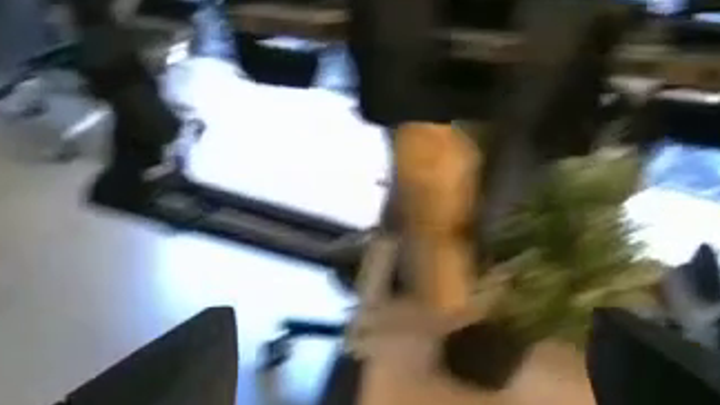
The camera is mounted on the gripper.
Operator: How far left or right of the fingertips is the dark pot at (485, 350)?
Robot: right by 83 mm
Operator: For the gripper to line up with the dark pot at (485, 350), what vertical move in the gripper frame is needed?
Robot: down by 232 mm
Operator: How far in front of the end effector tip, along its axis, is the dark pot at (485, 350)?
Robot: 375 mm
